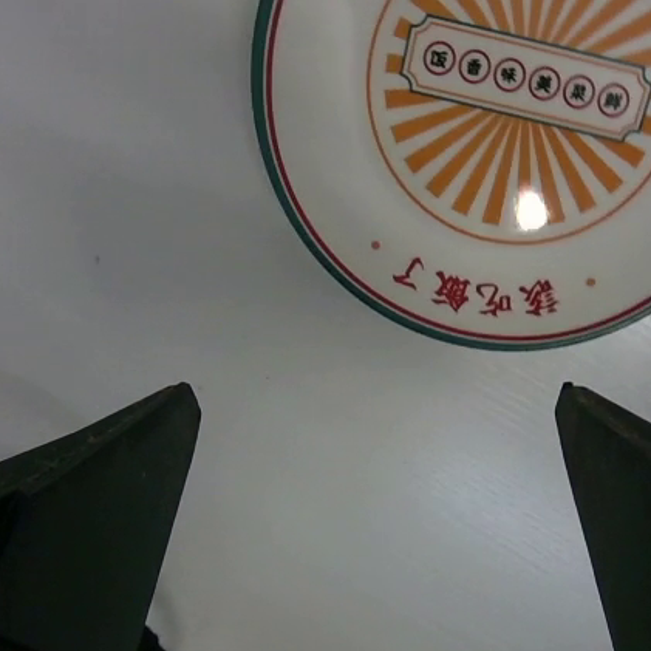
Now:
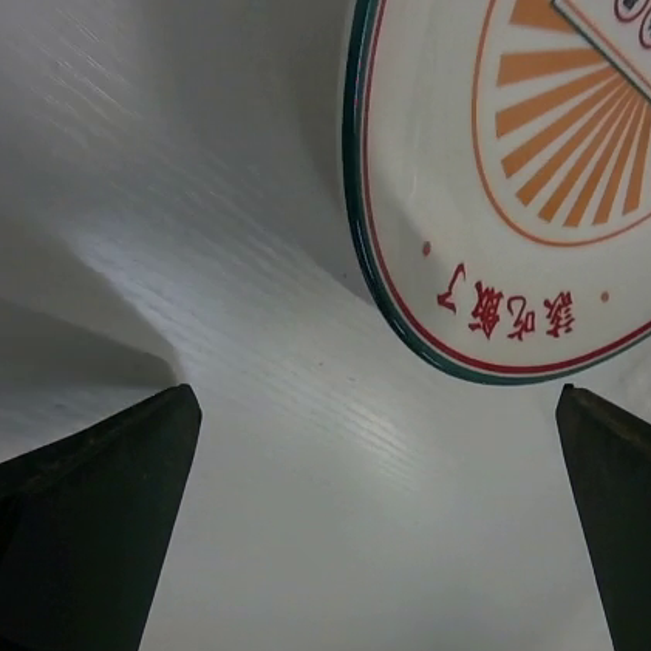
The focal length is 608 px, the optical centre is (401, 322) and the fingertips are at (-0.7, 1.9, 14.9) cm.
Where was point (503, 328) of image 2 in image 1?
[473, 306]
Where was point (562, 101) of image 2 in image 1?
[453, 141]
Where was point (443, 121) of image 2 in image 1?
[368, 171]
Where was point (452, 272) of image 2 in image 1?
[407, 263]
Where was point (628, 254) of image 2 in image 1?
[608, 245]
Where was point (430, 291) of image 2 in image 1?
[384, 272]
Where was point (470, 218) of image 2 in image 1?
[416, 227]
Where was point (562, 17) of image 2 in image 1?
[423, 95]
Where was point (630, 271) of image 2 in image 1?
[612, 258]
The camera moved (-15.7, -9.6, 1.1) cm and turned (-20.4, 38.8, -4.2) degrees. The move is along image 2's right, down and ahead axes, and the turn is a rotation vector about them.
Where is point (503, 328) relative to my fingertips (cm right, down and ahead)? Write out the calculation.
Match in image 1: (473, 306)
Lens distortion: small
Without the rotation = (473, 306) rotated by (20.4, -38.8, 4.2) degrees = (13, 32)
Disparity in x = 13 - 503 = -490 px
Pixels from centre = 13 - 401 = -388 px
Depth = (focal length · move right - pixels from centre · move ahead) / disparity = (608 · (-15.7) - (-388) · 1.1) / (-490) = (-9545.6 - (-426.8)) / (-490) = -9118.8 / (-490) = 18.6 cm
Right of the camera = (x - centre x) · depth / focal length = (503 - 401) · 18.6 / 608 = 3.1 cm
Down from the camera = (y - centre y) · depth / focal length = (328 - 322) · 18.6 / 608 = 0.2 cm
From the fingertips = (right, down, depth) - fingertips = (3.1, 0.2, 18.6) - (-0.7, 1.9, 14.9) = (3.8, -1.7, 3.7) cm
Would closing now pinch that exact spot? no
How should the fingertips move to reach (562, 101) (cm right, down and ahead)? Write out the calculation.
Match in image 1: (453, 141)
Lens distortion: small
Without the rotation = (453, 141) rotated by (20.4, -38.8, 4.2) degrees = (-24, -235)
Disparity in x = -24 - 562 = -586 px
Pixels from centre = -24 - 401 = -425 px
Depth = (focal length · move right - pixels from centre · move ahead) / disparity = (608 · (-15.7) - (-425) · 1.1) / (-586) = (-9545.6 - (-467.5)) / (-586) = -9078.1 / (-586) = 15.5 cm
Right of the camera = (x - centre x) · depth / focal length = (562 - 401) · 15.5 / 608 = 4.1 cm
Down from the camera = (y - centre y) · depth / focal length = (101 - 322) · 15.5 / 608 = -5.6 cm
From the fingertips = (right, down, depth) - fingertips = (4.1, -5.6, 15.5) - (-0.7, 1.9, 14.9) = (4.8, -7.5, 0.6) cm
Would closing now pinch that exact spot? no
